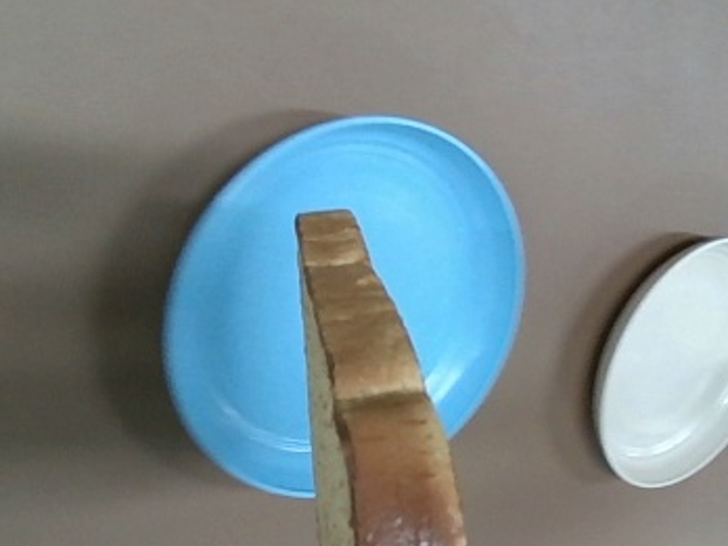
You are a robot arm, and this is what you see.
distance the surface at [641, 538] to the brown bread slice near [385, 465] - 609 mm
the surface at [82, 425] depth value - 379 mm
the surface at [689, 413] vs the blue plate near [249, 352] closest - The blue plate near [249, 352]
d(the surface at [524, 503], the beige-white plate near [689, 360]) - 173 mm
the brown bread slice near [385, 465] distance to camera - 124 mm
